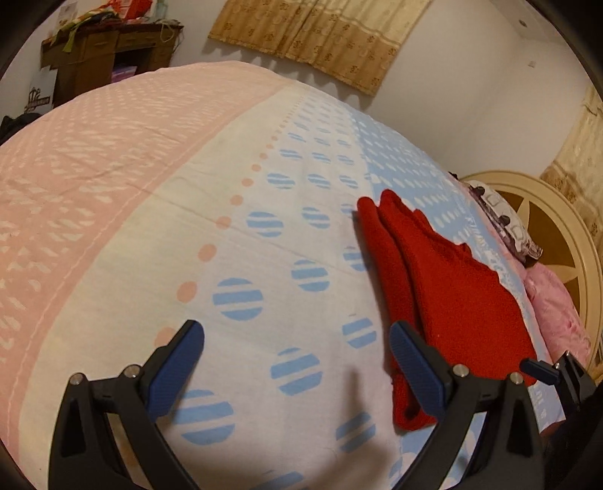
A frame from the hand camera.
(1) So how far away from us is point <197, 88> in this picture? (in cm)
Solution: 33.4 cm
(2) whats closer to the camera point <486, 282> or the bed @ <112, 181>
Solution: the bed @ <112, 181>
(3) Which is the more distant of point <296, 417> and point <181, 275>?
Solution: point <181, 275>
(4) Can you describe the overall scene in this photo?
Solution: A bed with a patterned sheet in pink, cream and blue fills most of the view, and a folded red cloth lies on it. Pillows and a curved headboard are on the right, with patterned curtains and a wooden desk in the background. Black gripper fingers with blue pads reach in from the bottom edge.
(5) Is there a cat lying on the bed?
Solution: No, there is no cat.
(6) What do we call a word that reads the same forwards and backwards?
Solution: A word that reads the same in both directions is called a palindrome.
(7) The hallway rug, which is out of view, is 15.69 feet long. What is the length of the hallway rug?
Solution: 15.69 feet
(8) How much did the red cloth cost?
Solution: The photo can't show what the red cloth cost, so I can't tell.
